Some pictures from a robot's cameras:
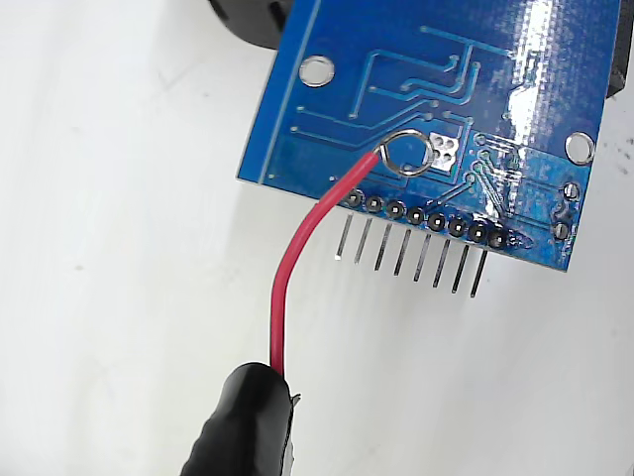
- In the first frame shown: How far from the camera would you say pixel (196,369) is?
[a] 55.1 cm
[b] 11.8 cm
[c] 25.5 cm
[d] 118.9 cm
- [c]
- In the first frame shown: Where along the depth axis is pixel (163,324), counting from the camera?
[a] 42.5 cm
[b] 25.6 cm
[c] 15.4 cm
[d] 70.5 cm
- [b]
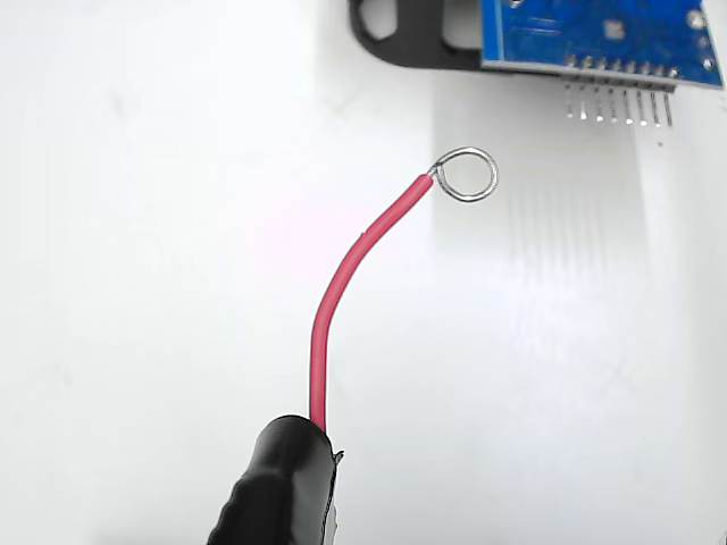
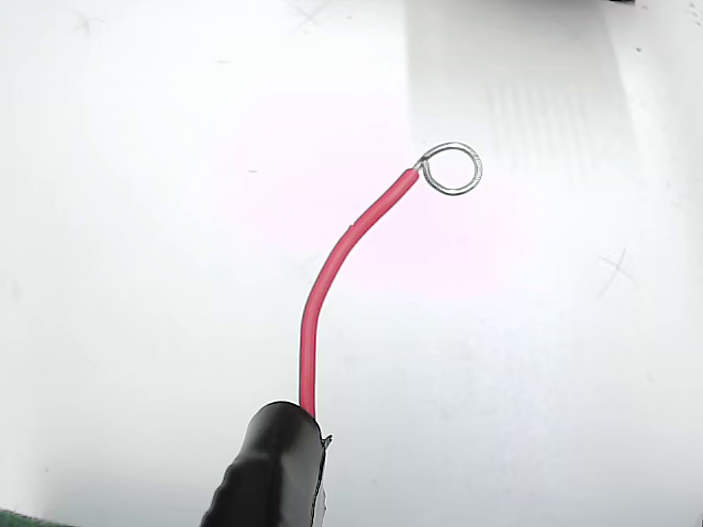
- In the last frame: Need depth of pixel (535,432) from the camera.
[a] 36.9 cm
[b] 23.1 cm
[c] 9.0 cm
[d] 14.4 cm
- [b]
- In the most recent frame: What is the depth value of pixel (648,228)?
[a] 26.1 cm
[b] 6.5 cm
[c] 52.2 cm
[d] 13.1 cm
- [a]
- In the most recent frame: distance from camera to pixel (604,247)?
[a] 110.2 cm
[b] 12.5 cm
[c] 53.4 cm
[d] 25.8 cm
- [d]
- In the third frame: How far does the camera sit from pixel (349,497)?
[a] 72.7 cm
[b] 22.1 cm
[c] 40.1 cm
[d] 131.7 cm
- [b]
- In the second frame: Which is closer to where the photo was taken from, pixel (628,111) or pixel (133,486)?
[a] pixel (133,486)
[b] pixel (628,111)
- [a]
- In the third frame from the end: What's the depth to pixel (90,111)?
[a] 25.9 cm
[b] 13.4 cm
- [a]
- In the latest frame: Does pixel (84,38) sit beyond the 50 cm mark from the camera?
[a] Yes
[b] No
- [b]
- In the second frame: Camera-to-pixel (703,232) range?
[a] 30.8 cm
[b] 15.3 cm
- [a]
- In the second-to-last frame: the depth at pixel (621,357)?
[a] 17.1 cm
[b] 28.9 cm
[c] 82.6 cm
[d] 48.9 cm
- [b]
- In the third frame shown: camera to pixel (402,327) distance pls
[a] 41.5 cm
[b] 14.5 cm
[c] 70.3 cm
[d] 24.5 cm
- [d]
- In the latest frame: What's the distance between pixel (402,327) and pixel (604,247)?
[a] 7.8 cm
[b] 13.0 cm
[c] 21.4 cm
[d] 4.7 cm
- [a]
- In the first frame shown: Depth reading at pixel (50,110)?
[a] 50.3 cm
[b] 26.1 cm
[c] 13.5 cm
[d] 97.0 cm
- [b]
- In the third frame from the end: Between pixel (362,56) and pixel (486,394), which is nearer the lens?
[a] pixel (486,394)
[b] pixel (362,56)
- [b]
